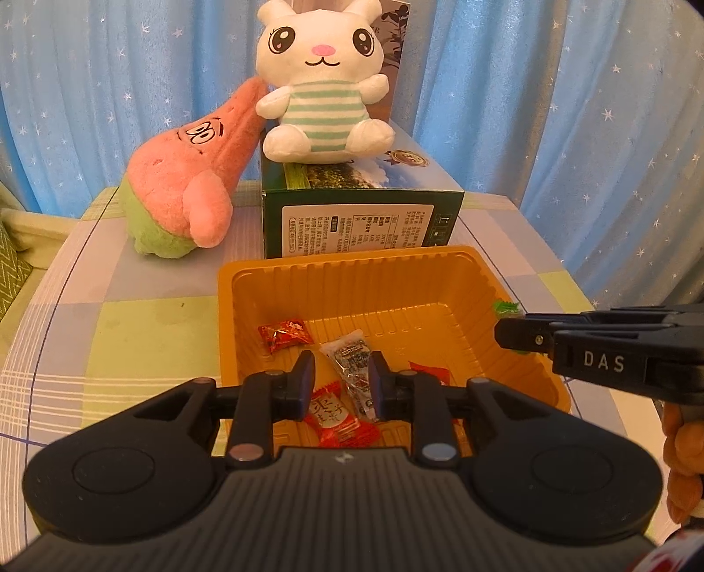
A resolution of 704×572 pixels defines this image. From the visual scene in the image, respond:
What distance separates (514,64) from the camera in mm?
453

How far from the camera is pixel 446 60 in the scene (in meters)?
0.50

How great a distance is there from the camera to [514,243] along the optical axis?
49.8 cm

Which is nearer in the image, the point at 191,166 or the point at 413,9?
the point at 191,166

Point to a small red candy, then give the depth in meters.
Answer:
[285,335], 0.300 meters

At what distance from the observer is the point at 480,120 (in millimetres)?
577

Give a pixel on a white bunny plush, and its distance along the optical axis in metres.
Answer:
(321, 88), 0.254 metres

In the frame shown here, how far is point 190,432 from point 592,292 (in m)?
1.20

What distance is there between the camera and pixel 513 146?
553 mm

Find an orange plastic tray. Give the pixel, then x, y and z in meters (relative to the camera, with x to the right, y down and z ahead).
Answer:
[335,273], at (-0.008, -0.005, 0.316)

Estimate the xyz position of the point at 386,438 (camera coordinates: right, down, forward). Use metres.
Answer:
(0.037, 0.137, 0.256)

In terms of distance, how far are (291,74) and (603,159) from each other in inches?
27.59

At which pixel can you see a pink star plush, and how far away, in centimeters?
(194, 176), 32.0 centimeters

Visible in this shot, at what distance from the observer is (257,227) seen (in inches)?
17.04

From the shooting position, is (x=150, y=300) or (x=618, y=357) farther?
(x=150, y=300)

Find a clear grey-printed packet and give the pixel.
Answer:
(352, 365)

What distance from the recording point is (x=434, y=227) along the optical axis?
1.128 feet

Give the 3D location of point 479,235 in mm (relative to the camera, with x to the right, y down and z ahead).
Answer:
(221, -70, 496)

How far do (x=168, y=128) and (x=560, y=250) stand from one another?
3.205 ft

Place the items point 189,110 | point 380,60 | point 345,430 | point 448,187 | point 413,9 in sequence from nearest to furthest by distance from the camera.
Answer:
1. point 345,430
2. point 380,60
3. point 448,187
4. point 413,9
5. point 189,110

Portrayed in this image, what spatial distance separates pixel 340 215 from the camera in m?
0.31

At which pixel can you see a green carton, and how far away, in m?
[361,220], 0.315 m

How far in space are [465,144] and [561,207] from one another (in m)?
0.30
